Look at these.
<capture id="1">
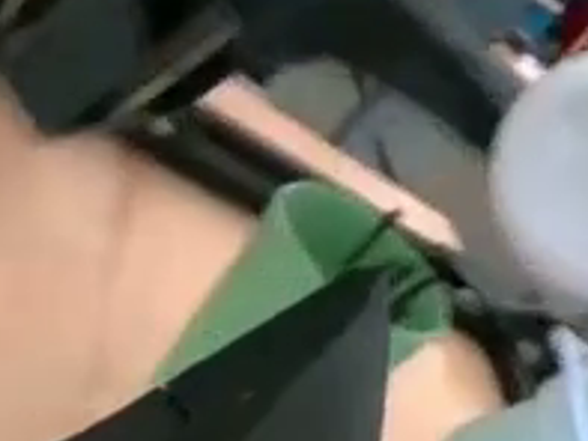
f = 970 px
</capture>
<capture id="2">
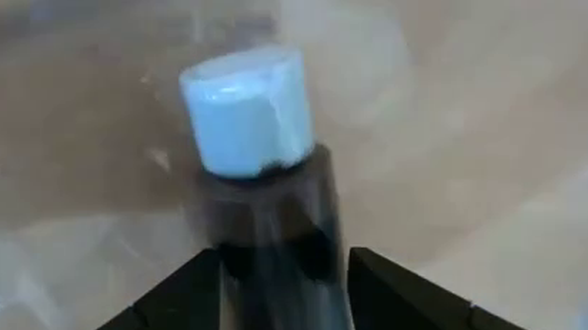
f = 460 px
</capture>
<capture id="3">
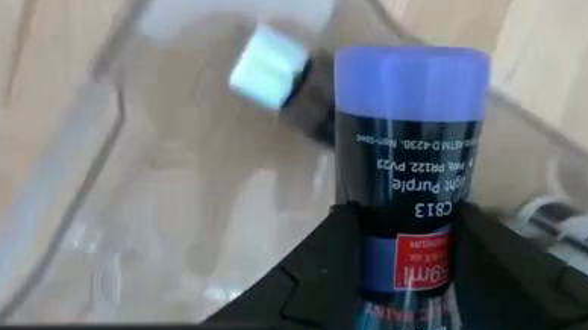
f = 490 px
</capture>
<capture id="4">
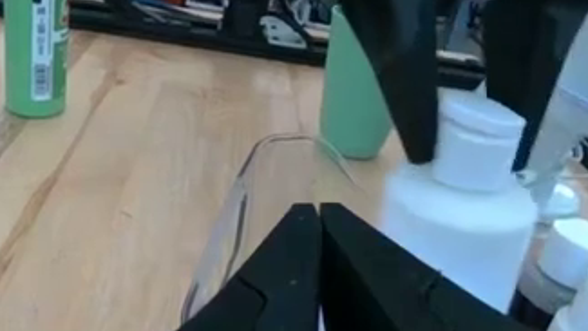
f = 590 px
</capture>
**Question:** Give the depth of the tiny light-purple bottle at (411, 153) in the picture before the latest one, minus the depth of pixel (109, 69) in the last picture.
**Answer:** -51.6cm

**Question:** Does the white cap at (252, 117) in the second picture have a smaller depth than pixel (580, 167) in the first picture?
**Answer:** yes

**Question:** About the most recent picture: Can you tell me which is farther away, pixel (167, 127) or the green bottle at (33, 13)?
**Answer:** pixel (167, 127)

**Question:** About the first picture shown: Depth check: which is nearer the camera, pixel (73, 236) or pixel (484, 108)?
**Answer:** pixel (484, 108)

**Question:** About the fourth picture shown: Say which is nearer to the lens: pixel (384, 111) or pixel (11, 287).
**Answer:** pixel (11, 287)

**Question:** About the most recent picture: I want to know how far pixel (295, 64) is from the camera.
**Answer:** 74.0cm

